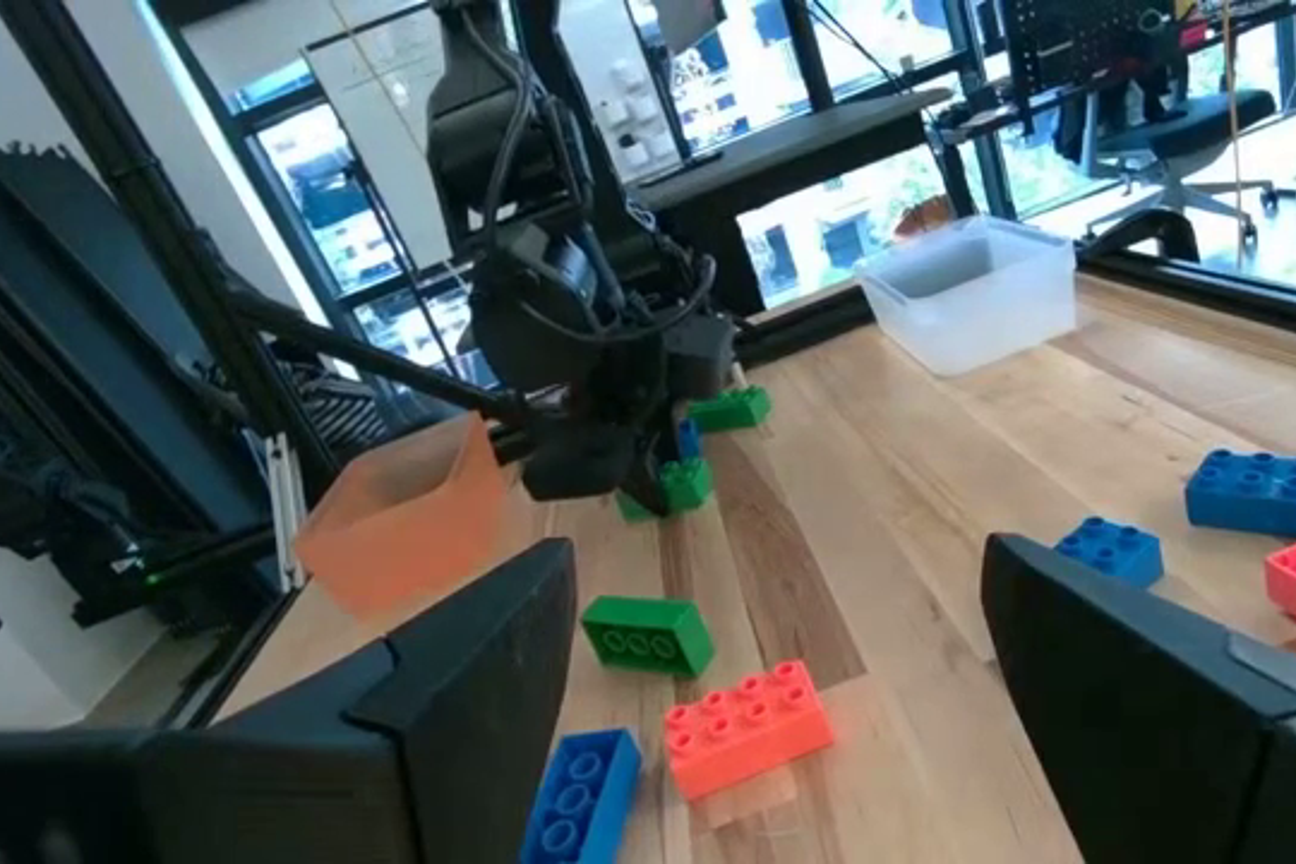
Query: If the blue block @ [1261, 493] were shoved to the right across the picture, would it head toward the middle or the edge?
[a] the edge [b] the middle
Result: [a]
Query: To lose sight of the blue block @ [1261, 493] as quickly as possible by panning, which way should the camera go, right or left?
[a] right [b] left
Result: [b]
